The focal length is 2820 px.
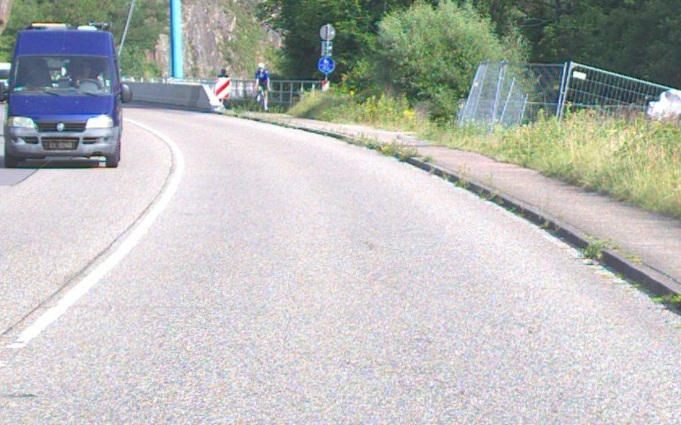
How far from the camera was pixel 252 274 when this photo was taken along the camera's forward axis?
22608 mm

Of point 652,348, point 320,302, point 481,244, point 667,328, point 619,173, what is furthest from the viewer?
point 619,173

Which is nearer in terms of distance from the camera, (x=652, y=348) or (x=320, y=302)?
(x=652, y=348)

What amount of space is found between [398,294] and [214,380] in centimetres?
591

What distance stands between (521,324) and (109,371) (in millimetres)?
3793

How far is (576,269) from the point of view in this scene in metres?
23.3

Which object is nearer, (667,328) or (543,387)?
(543,387)

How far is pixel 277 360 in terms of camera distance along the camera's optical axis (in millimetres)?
15788

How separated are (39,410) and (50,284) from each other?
824cm

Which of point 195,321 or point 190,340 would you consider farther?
point 195,321

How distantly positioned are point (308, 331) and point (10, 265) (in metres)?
6.73

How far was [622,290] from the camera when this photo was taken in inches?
828

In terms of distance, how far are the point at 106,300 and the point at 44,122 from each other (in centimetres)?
2944

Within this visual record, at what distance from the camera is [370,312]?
19030 millimetres

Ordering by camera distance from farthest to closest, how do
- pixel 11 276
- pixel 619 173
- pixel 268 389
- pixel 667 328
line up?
pixel 619 173, pixel 11 276, pixel 667 328, pixel 268 389

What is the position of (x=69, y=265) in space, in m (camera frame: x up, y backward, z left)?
(-0.44, -23.72, 2.27)

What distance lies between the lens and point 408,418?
13.1 m

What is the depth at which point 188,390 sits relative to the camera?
14357mm

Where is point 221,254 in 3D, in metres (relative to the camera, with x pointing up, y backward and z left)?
(-0.37, -25.18, 1.05)

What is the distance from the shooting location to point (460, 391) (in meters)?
14.2

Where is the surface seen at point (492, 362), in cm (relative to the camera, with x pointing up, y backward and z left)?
(-83, -1578, -85)

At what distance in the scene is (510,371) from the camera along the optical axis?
599 inches

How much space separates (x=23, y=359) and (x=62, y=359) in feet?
0.73
